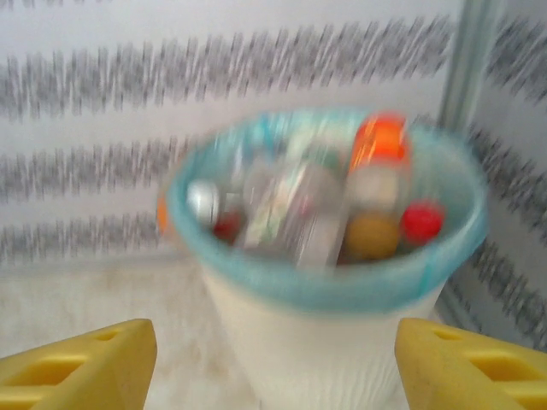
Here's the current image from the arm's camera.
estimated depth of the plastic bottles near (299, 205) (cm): 26
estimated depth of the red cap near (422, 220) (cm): 26
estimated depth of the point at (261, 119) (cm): 39
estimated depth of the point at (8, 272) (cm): 65
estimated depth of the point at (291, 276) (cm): 20
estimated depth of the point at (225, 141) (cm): 37
